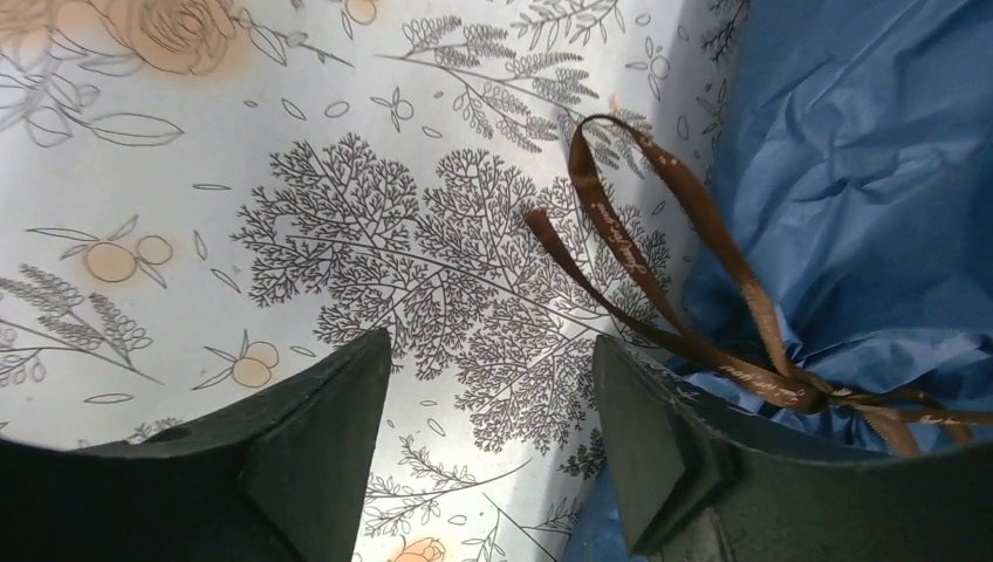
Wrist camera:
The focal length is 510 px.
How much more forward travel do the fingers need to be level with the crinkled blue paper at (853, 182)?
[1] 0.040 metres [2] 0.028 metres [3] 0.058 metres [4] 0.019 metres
[1]
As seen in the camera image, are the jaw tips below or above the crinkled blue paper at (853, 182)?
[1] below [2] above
[1]
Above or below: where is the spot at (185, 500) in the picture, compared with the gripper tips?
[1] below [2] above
[1]
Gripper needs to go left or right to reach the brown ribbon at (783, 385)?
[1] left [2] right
[2]
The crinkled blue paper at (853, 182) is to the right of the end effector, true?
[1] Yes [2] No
[1]
